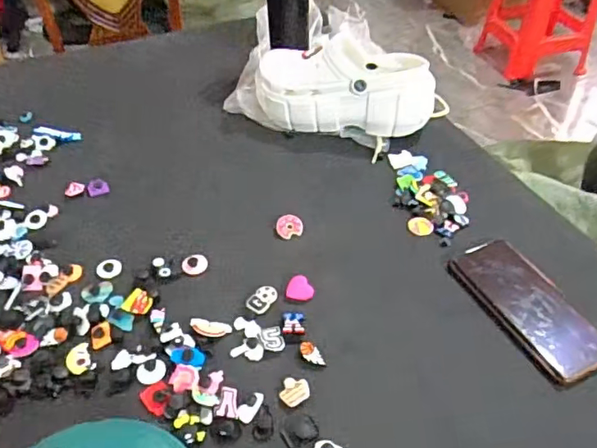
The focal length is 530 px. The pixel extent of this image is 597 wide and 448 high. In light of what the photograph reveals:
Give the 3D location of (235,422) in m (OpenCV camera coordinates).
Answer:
(-0.052, 0.163, 0.437)

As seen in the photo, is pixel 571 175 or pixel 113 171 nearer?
pixel 113 171

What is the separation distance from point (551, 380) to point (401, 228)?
0.219 m

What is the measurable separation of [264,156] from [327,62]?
148mm

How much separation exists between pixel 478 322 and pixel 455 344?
0.031 metres

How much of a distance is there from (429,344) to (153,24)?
4.769 feet

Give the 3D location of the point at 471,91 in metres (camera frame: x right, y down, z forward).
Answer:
(0.785, -0.599, 2.404)

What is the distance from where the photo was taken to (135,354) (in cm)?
48.7

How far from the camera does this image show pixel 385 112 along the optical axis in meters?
0.698

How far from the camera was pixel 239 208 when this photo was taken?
25.31 inches

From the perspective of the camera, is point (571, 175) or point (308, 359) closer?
point (308, 359)

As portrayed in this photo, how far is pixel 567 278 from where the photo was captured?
539mm

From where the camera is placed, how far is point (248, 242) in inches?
23.46

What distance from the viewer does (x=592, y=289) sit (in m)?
0.517

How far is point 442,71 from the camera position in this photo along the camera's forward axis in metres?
2.470

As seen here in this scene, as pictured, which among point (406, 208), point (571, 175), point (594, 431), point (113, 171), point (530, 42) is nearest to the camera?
point (594, 431)

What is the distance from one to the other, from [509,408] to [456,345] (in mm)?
68

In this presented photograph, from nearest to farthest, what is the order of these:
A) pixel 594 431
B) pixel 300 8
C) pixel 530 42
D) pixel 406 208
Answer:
pixel 594 431 → pixel 406 208 → pixel 300 8 → pixel 530 42

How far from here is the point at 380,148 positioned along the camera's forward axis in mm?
707

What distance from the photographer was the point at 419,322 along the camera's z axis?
52.1 cm

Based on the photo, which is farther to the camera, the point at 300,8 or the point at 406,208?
the point at 300,8

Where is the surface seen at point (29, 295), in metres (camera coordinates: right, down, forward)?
(-0.272, 0.073, 0.537)

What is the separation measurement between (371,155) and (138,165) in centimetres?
30.9
